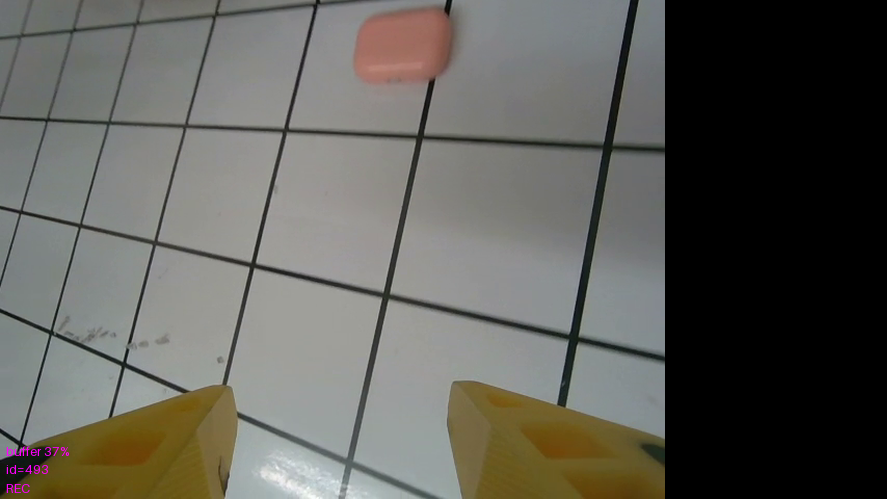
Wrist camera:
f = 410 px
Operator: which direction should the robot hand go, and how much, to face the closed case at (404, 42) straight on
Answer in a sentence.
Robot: You point straight at the closed case at (404, 42) after moving 41 millimeters right and 76 millimeters up.
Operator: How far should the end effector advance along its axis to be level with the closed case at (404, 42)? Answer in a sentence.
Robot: The along-axis distance from the fingertips to the closed case at (404, 42) works out to 209 millimeters.
